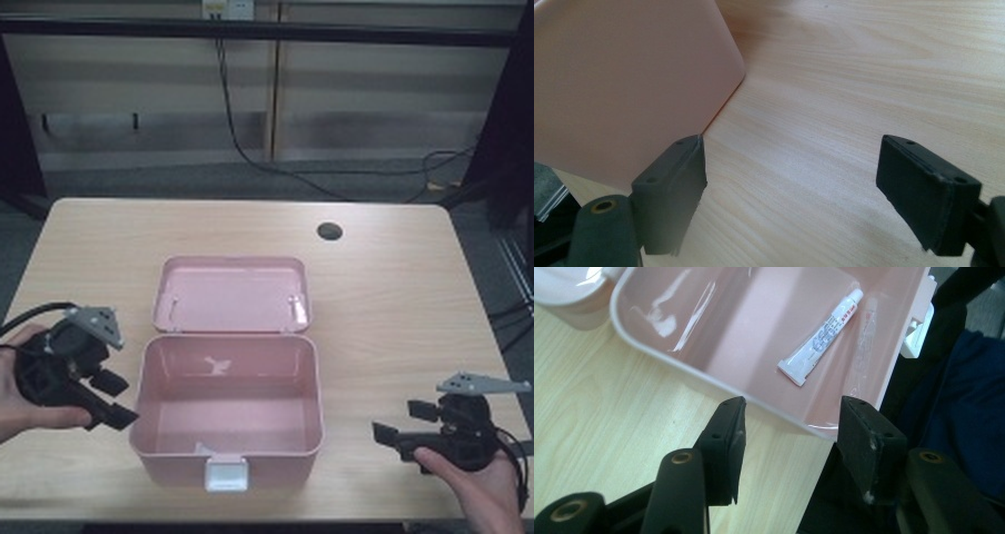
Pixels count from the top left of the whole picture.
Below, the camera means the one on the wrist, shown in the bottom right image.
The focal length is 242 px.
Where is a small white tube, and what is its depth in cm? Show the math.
Position in the image: (823, 336)
Endpoints: (788, 376), (856, 307)
Apparent size = √((856 − 788)² + (376 − 307)²) = 97 px
Actual size ≈ 11.2 cm
Depth = focal length × actual size ÷ apparent size = 242 × 11.2 ÷ 97 = 27.9 cm
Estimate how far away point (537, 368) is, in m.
0.23
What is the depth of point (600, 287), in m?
0.13
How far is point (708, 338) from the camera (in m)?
0.26
